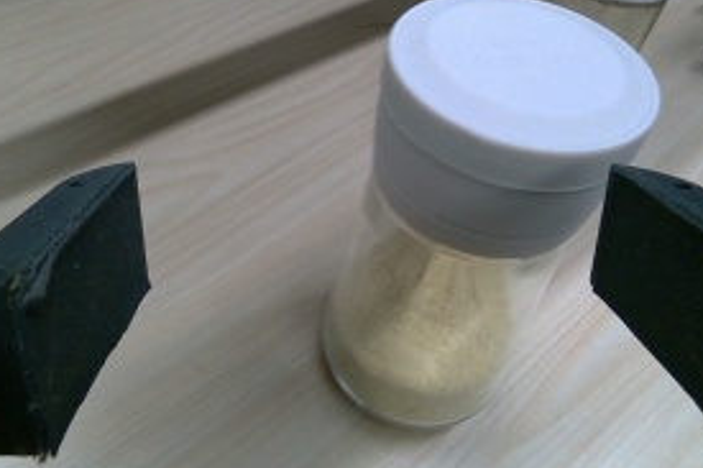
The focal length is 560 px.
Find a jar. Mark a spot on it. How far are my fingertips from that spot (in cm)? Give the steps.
Where the fingertips would meet: pixel (369, 203), depth ≈ 11.4 cm
Jar: pixel (486, 213), depth ≈ 12.0 cm
Forward = object depth − fingertip depth = 12.0 − 11.4 = 0.6 cm
Right of the fingertips ≈ 2.6 cm
Down from the fingertips ≈ 0.3 cm
Straight-line distance = √(forward² + right² + down²) = √(0.6² + 2.6² + 0.3²) = 2.7 cm
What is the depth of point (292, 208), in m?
0.254
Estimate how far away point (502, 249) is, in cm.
12.8
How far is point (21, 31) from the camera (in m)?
0.337
